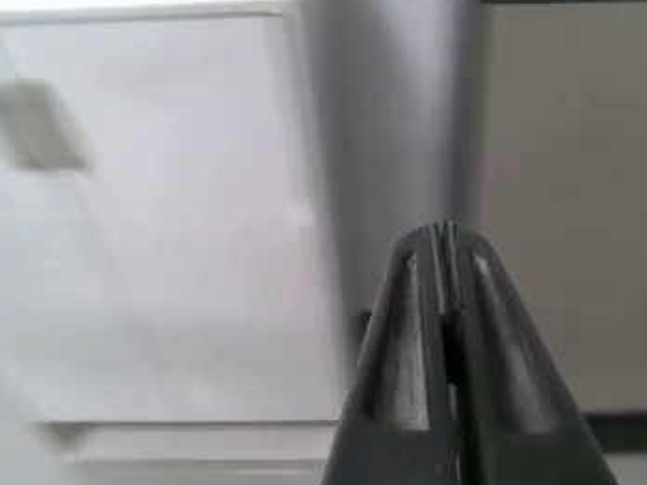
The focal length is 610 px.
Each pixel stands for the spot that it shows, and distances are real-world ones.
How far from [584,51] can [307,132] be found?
31.1 centimetres

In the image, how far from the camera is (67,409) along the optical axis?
123.4 cm

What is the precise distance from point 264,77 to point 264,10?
75 millimetres

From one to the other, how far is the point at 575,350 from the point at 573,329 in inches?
2.74

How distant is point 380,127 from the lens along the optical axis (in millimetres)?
1088

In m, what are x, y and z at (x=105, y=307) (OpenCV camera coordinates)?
(-0.352, 0.108, 1.035)

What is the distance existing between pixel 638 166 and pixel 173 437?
94.6 centimetres

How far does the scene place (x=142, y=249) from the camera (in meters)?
0.904

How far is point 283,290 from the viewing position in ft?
3.109

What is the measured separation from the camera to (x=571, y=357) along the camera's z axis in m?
1.019

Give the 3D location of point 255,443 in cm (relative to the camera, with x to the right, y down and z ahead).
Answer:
(-12.8, 38.5, 116.7)

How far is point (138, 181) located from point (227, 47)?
0.791 feet

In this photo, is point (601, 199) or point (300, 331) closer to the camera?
point (601, 199)

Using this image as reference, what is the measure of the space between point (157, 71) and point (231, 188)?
0.173 meters

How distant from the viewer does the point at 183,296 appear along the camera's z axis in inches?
38.87

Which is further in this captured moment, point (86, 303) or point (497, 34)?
point (86, 303)

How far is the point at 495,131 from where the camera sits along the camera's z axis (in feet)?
2.229

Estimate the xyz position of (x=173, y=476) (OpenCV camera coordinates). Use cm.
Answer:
(-27.4, 43.4, 114.0)

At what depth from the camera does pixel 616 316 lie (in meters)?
0.927

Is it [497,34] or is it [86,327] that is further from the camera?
[86,327]

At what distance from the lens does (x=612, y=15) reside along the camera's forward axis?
1.866 feet
